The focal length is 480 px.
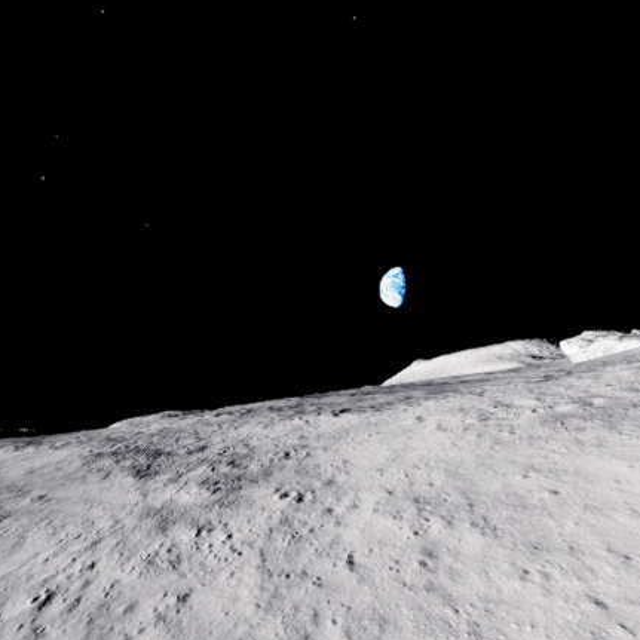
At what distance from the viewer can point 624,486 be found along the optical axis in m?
13.3

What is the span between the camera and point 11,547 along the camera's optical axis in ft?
63.8

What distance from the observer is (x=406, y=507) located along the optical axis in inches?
617

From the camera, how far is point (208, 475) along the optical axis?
26.0 metres

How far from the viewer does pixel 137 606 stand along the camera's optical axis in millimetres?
12870

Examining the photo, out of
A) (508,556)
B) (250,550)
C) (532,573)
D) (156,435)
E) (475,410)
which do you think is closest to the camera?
(532,573)

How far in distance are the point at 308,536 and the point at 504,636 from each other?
280 inches

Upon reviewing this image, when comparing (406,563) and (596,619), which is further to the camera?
(406,563)

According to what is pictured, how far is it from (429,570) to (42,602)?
11.6 metres

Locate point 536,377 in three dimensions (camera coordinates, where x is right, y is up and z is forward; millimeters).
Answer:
(15422, -4257, 35996)

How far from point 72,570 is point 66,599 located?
7.20 feet

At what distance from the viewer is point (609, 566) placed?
1028 centimetres

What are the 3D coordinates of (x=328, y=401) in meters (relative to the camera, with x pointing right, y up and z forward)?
(0.88, -12.08, 70.06)

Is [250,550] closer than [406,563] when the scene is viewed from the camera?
No

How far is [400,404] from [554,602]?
32.1 m

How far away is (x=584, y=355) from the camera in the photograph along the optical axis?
67.3 m

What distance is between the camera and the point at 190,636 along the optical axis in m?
11.1

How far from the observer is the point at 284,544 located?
48.9 feet

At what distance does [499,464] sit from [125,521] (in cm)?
1544

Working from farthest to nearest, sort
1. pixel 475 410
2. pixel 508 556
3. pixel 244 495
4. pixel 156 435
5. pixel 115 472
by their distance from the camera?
pixel 156 435, pixel 115 472, pixel 475 410, pixel 244 495, pixel 508 556

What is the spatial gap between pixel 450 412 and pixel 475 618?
66.5 feet

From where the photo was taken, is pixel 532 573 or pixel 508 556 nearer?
pixel 532 573

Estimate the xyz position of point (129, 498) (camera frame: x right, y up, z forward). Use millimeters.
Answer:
(-9964, -9305, 24202)
